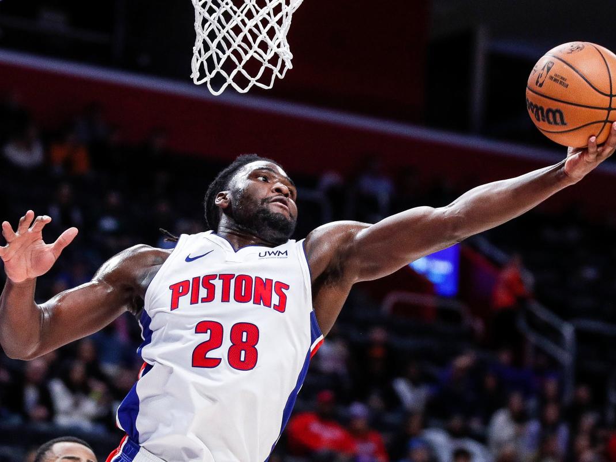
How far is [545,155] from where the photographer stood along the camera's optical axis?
19215mm

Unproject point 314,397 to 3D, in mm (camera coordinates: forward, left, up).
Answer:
(11094, -78, -1886)

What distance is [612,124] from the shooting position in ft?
12.1

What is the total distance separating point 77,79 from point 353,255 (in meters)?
12.3

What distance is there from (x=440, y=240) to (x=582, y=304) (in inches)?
488

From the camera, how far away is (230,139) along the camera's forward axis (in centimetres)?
1686

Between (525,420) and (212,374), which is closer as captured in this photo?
(212,374)

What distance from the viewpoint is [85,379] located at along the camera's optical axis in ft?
29.7

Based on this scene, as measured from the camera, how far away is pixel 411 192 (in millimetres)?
17170

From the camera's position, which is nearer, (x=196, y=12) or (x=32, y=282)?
(x=32, y=282)

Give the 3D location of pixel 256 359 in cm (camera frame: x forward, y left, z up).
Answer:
(373, 20, -49)

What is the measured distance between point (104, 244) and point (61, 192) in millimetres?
819

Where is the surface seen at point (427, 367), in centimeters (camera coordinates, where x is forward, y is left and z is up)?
(1268, -155, -177)

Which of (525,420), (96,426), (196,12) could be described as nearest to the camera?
(196,12)

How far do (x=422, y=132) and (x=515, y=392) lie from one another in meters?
7.39

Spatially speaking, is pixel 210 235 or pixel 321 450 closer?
pixel 210 235

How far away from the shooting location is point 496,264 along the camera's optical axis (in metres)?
16.3

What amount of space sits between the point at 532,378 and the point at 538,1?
799 cm

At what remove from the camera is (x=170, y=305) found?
388 cm

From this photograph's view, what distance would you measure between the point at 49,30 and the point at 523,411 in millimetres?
9585

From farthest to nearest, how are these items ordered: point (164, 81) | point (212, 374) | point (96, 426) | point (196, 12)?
point (164, 81) → point (96, 426) → point (196, 12) → point (212, 374)

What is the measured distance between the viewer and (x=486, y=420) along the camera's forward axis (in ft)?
38.6

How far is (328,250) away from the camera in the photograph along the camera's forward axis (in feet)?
13.5
